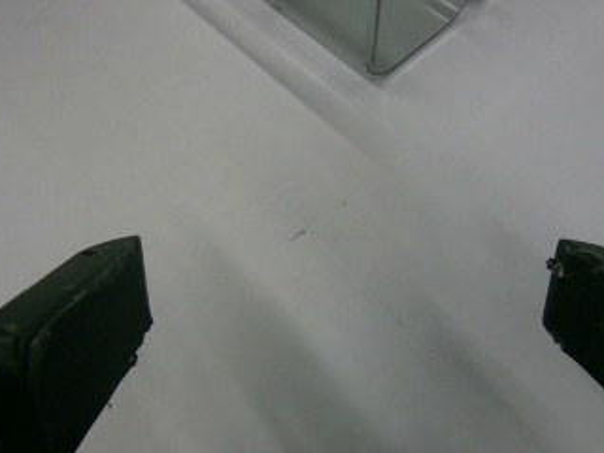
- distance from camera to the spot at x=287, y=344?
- 12 cm
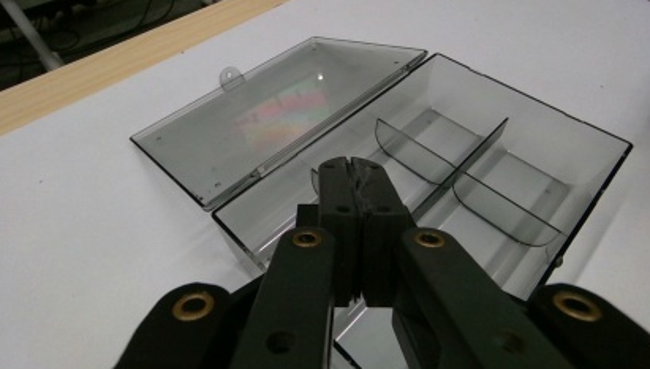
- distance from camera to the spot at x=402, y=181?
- 22 cm
